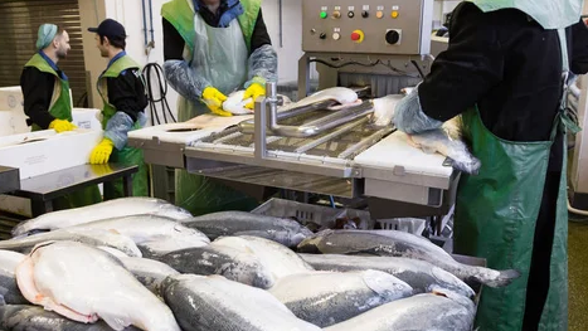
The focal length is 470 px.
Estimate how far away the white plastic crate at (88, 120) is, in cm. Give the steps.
Edge pixels: (72, 119), (100, 119)
Physical size ≈ 23.3 cm
Size in the image = 100 - 72 = 28 px
Depth = focal length · physical size / size in the image = 470 · 23.3 / 28 = 391.1 cm
